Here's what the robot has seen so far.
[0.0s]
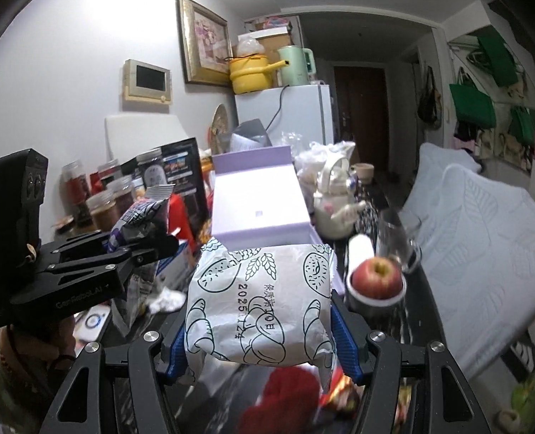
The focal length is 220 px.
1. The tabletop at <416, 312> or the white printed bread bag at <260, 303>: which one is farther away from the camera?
tabletop
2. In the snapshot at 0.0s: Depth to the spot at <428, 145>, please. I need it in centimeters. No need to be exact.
77
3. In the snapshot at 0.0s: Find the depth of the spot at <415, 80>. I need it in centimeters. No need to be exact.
202
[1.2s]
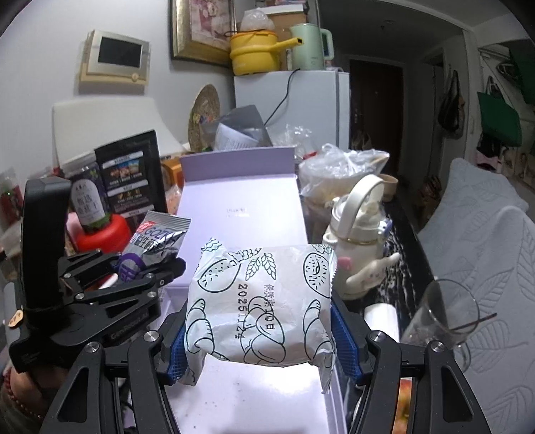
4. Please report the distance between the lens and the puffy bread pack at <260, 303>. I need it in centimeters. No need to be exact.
8
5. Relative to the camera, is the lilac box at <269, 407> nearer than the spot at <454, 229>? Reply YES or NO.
YES
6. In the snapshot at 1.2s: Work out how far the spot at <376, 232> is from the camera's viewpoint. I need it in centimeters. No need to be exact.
26
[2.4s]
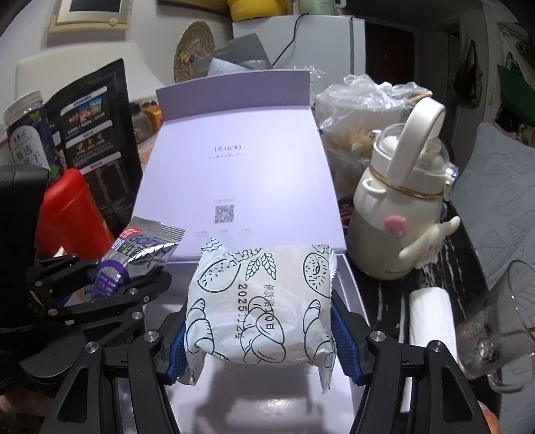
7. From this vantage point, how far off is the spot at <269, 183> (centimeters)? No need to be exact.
22
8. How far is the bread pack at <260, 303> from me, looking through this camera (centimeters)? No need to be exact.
9
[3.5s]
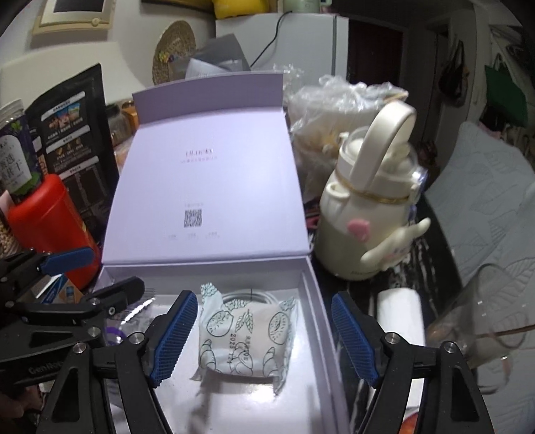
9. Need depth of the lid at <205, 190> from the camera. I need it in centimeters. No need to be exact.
23
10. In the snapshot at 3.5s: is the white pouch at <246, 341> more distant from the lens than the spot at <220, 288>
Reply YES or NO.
NO
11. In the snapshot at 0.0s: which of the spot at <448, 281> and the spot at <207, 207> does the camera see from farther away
spot at <207, 207>
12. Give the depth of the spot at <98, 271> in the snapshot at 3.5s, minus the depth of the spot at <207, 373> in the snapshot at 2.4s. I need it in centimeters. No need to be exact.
9
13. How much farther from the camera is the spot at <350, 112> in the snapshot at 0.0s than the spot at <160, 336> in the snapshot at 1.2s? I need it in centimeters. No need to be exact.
323
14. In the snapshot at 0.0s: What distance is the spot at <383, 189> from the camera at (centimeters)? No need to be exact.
284
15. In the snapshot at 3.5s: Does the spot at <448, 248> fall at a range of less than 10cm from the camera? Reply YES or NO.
NO
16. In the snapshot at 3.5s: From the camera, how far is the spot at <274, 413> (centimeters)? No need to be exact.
13
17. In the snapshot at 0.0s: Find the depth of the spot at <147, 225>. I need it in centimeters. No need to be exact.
15
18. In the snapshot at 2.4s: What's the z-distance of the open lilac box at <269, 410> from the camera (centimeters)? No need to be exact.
13
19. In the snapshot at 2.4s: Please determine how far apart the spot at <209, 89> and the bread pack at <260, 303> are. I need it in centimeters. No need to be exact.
29
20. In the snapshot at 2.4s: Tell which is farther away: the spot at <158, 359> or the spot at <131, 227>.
spot at <131, 227>
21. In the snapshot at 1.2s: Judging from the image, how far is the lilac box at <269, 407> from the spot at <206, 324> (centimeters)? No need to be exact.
21
